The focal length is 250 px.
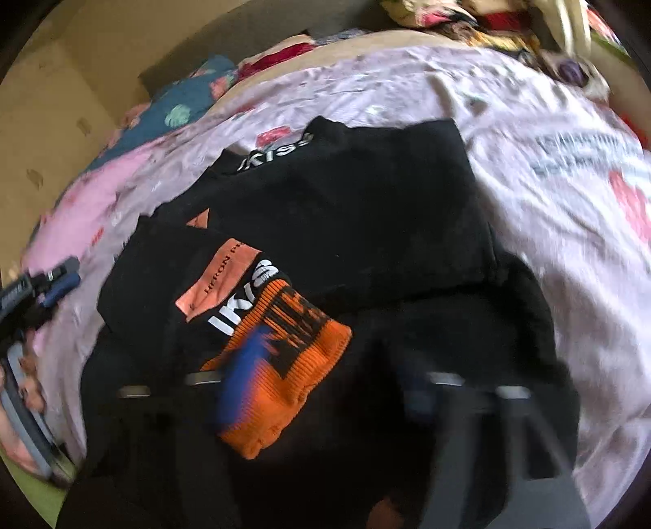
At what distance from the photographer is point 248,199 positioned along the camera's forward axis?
217 mm

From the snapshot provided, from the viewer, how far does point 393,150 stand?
17.8cm

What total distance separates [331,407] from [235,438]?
0.047 m

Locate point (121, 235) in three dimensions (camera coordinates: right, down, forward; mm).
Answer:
(-372, -59, 346)

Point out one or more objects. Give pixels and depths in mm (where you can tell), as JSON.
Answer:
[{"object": "orange cuff", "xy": [284, 366], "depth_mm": 99}, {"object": "lilac printed bedsheet", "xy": [548, 244]}]

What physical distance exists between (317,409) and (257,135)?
0.359 m

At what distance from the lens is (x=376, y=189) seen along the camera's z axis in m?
0.167

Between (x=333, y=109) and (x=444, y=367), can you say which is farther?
(x=333, y=109)

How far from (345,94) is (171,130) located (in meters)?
0.792

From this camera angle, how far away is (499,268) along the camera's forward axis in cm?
10.1

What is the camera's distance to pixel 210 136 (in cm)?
43.7

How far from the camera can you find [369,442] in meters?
0.088

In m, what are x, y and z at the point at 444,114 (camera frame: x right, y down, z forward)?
(0.132, -0.167, 0.211)

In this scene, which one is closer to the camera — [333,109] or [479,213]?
[479,213]

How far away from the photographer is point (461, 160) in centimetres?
14.6

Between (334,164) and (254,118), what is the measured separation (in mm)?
319

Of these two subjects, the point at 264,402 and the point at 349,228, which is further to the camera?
the point at 349,228

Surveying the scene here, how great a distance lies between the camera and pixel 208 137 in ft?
1.445
